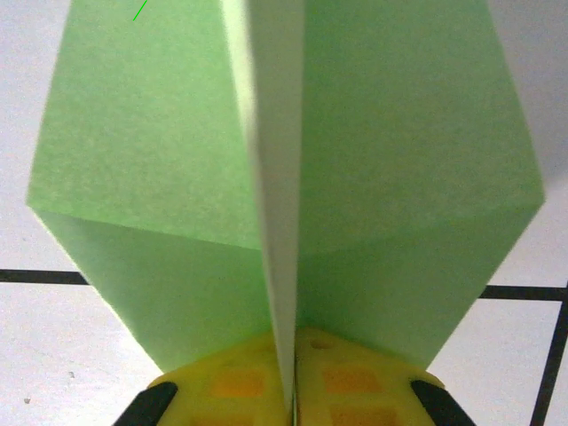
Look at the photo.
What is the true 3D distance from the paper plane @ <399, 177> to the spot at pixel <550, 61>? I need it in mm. 42
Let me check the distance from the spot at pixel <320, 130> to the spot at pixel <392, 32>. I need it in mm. 24
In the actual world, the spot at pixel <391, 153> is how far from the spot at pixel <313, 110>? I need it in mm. 19
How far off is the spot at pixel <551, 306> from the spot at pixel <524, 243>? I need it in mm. 21
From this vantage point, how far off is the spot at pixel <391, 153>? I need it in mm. 73
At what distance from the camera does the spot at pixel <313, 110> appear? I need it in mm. 71
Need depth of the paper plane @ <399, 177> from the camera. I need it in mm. 74
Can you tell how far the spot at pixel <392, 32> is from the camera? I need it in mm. 70
